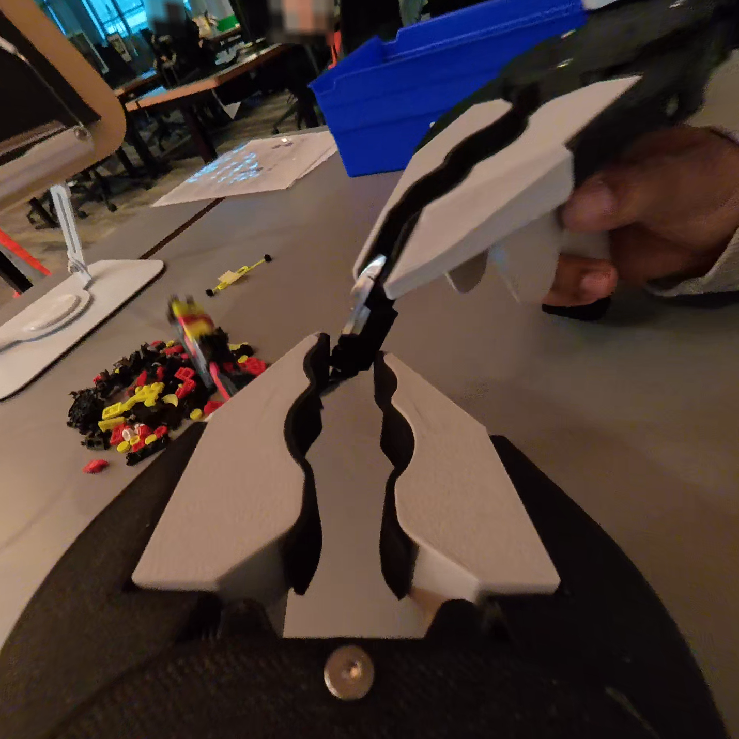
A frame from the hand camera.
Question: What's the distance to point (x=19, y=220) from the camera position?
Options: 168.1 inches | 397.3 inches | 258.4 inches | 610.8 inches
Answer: 168.1 inches

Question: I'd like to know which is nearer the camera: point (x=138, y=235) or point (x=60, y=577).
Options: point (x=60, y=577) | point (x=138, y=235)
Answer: point (x=60, y=577)

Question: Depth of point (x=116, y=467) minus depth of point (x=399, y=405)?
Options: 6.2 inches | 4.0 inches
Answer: 6.2 inches

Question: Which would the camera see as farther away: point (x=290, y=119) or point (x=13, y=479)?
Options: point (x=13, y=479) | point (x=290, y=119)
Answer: point (x=290, y=119)

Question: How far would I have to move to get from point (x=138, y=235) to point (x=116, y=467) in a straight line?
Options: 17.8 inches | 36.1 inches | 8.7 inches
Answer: 17.8 inches

